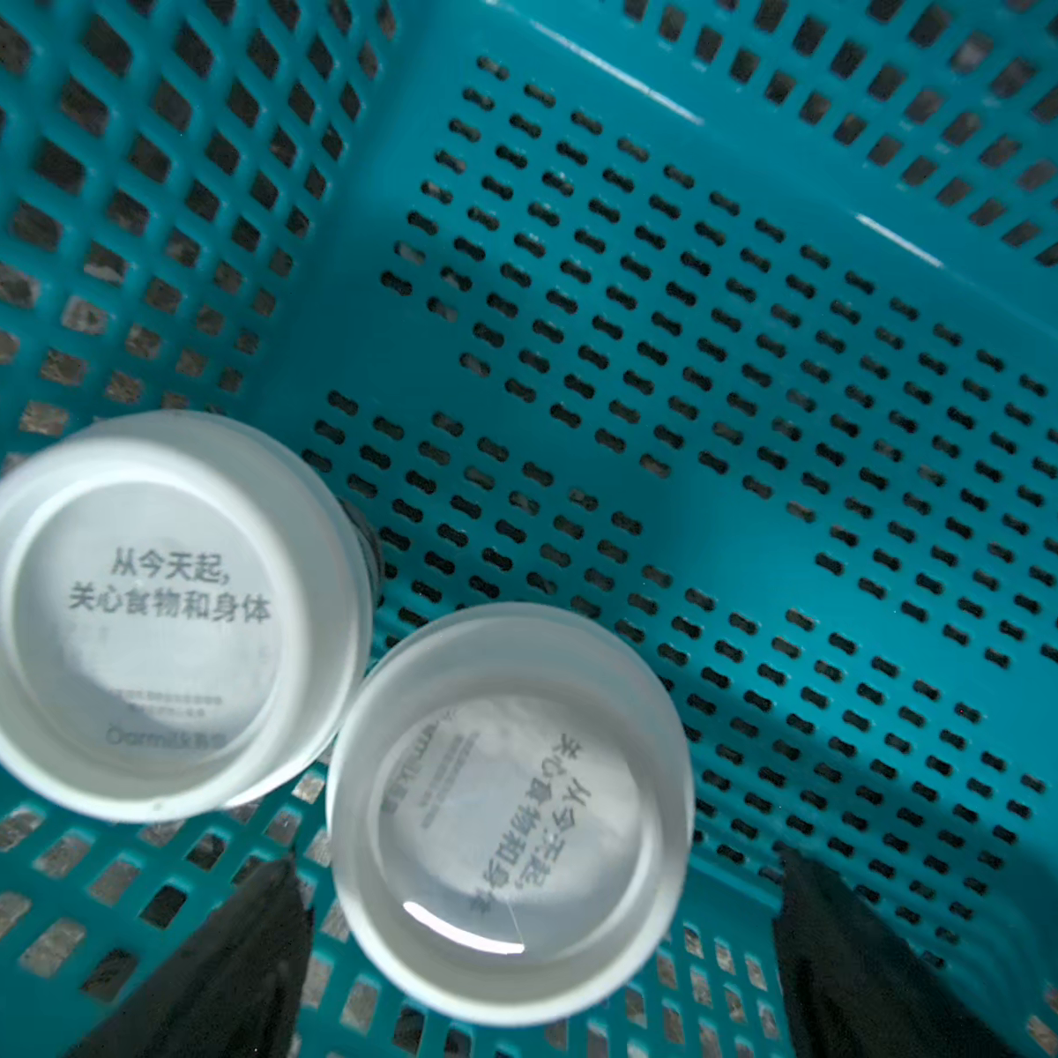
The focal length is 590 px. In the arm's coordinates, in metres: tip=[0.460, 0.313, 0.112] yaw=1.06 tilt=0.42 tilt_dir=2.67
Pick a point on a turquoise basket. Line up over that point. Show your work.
Turquoise basket: pixel (827, 339)
Going straight down, the gripper lands at: (539, 814)
Error right in the picture ≈ 0.085 m
Error up in the picture ≈ 0.105 m
Picture right, in the arm's axes = (cos(yaw), sin(yaw)) = (cos(1.06), sin(1.06)) = (0.489, 0.872)
Picture up, in the arm's axes = (-sin(yaw), cos(yaw)) = (-0.872, 0.489)
Move = error right * picture right + error up * picture up = 0.085 * (0.489, 0.872) + 0.105 * (-0.872, 0.489) = (-0.050, 0.125) m
Goal = tip + move = (0.460, 0.313) + (-0.050, 0.125) = (0.410, 0.438) m
Length of the move = sqrt((-0.050)^2 + 0.125^2) = 0.135 m
Already lined up (within 0.02 m)? 0.135 >= 0.02, so no
